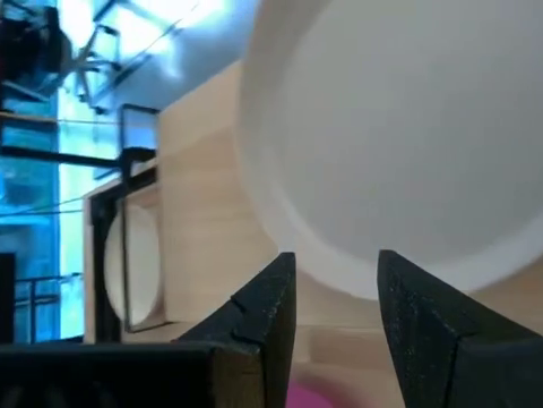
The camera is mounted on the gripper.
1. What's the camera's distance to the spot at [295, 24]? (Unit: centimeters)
24.2 centimetres
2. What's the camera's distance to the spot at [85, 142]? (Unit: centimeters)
338.7 centimetres
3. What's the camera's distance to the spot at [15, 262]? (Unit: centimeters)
96.0 centimetres
